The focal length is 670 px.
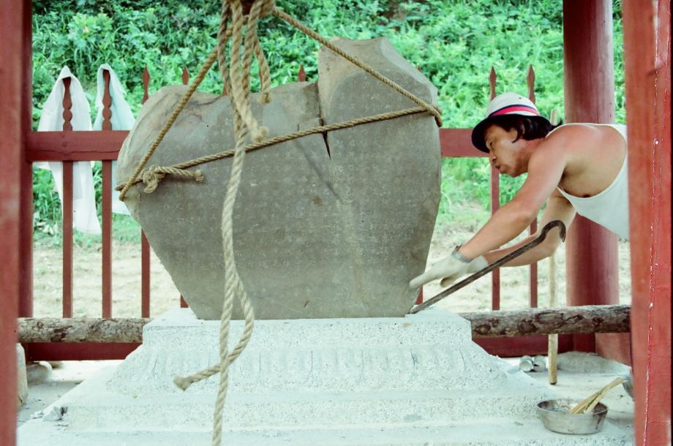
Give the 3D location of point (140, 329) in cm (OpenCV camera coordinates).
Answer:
(-98, 53, 332)

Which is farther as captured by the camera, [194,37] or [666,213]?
[194,37]

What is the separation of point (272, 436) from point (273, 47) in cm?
638

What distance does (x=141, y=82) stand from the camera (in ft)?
26.7

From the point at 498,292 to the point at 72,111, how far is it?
2826 millimetres

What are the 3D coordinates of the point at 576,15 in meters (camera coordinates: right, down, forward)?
(1.36, -1.17, 3.78)

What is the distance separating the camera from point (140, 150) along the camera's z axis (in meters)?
2.42

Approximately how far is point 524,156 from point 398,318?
2.64 ft

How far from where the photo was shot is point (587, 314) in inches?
134

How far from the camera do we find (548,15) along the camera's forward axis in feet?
28.3

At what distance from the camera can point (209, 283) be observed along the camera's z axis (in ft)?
7.97

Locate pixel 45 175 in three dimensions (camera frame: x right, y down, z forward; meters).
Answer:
(-3.32, -0.55, 7.64)

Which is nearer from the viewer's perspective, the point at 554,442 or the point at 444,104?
the point at 554,442

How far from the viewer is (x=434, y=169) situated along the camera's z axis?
2371 mm

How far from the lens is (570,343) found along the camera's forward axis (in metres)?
4.00

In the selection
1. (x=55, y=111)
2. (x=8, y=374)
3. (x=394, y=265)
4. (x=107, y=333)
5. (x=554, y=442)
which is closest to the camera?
(x=8, y=374)

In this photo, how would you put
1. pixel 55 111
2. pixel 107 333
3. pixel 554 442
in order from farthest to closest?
1. pixel 55 111
2. pixel 107 333
3. pixel 554 442

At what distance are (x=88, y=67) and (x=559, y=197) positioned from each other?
6840 millimetres

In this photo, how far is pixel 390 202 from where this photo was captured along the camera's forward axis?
236 centimetres

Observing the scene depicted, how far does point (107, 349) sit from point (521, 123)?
2648 millimetres

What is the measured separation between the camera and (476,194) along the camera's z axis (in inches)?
307

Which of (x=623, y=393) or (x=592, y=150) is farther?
(x=623, y=393)

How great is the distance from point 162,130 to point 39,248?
592 centimetres
